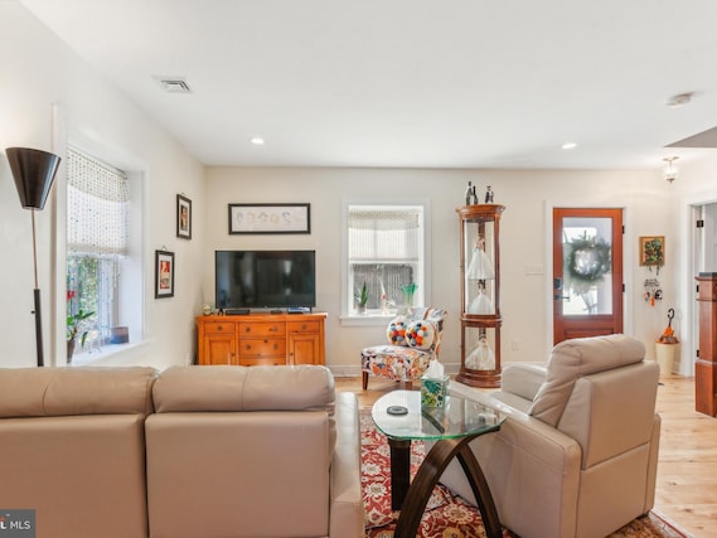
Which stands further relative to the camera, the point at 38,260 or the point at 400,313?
the point at 400,313

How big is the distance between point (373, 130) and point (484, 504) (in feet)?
9.32

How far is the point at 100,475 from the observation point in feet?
3.55

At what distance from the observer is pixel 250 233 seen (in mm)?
4429

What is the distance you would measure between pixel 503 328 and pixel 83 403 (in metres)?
4.38

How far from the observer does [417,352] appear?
3.75 metres

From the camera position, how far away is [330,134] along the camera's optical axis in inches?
135

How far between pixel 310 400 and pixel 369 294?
352cm

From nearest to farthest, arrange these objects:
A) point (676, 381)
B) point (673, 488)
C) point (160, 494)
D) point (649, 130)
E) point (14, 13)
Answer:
1. point (160, 494)
2. point (14, 13)
3. point (673, 488)
4. point (649, 130)
5. point (676, 381)

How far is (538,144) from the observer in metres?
3.75

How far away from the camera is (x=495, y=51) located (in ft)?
7.14

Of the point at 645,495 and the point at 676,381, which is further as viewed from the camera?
the point at 676,381

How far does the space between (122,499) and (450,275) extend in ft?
13.1

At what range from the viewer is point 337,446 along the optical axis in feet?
4.58

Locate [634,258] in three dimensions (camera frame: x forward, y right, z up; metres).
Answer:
(4.69, 3.34, 0.12)

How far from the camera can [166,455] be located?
1.09 m

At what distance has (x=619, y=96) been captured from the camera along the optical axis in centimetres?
276

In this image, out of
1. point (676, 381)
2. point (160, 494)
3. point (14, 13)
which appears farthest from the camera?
point (676, 381)

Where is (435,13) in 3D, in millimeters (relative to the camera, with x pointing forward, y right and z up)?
(1857, 371, 1243)

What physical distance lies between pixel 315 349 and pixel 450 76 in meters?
2.80

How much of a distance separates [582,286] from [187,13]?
15.7 feet

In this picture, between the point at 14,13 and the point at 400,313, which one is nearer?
the point at 14,13

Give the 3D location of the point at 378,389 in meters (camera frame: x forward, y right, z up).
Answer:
(3.92, 0.20, -1.24)
